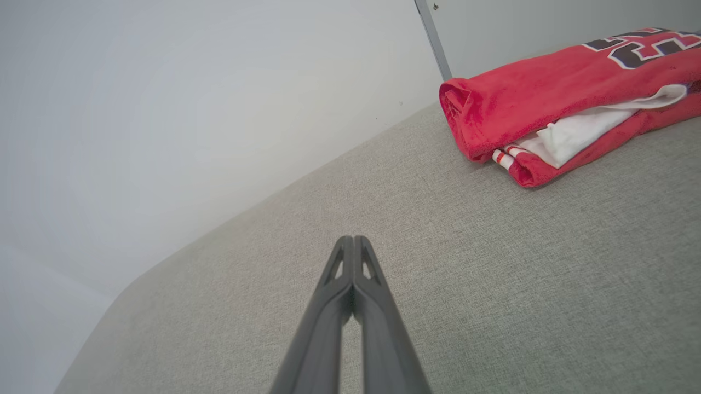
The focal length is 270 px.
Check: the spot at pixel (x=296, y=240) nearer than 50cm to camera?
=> yes
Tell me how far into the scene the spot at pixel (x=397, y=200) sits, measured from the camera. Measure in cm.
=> 27.8cm
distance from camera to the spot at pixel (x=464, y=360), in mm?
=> 160mm
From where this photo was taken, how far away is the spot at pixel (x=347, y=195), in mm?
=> 336mm
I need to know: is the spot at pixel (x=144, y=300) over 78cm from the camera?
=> no
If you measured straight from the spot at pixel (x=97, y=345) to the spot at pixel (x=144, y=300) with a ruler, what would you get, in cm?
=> 12.3cm
